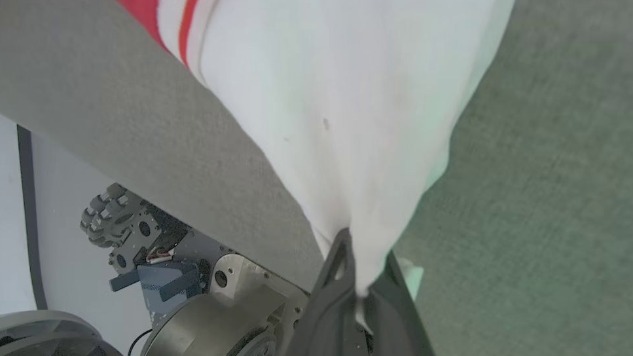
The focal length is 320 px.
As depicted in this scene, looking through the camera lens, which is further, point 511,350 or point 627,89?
point 511,350

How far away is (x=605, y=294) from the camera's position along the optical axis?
0.090 metres

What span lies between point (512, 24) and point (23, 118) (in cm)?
31.2

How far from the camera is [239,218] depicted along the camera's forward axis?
0.535 ft

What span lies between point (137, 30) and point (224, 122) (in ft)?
0.195

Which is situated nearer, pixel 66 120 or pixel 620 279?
pixel 620 279

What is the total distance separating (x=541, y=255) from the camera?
9.6 cm

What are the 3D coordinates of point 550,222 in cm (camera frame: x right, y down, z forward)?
(7.2, 1.4, 9.2)

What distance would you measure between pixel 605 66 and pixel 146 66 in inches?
6.91

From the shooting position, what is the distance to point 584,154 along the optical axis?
8.3 centimetres

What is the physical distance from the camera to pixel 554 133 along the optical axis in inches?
3.34

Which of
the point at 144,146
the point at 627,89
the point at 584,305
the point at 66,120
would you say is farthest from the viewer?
the point at 66,120

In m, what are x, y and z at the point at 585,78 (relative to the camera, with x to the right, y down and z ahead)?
(0.071, -0.026, 0.078)

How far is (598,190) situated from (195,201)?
0.170 m

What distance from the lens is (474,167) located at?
0.323 ft

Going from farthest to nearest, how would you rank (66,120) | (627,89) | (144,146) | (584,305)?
(66,120) → (144,146) → (584,305) → (627,89)

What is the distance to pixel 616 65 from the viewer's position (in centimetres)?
7.4

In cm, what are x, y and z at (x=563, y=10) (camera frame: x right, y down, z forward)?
(6.3, -4.3, 7.6)

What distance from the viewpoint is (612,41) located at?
0.239 ft

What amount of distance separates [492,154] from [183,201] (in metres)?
0.153

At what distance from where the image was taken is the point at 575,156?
0.276ft

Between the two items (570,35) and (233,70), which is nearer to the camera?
(570,35)

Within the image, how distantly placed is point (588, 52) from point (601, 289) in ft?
0.234
